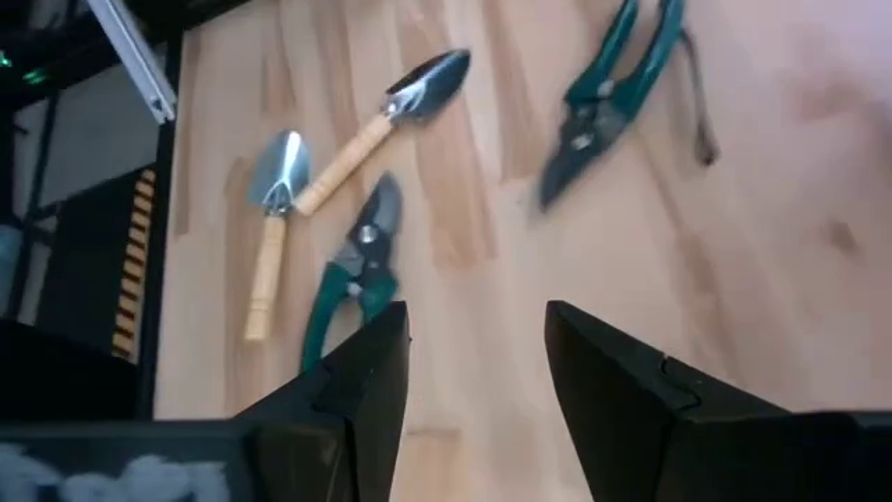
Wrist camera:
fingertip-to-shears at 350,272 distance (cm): 20.1
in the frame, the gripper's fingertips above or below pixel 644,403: above
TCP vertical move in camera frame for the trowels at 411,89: up
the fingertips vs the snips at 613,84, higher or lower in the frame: lower
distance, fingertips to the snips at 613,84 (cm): 22.9
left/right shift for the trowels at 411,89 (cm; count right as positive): -3.5
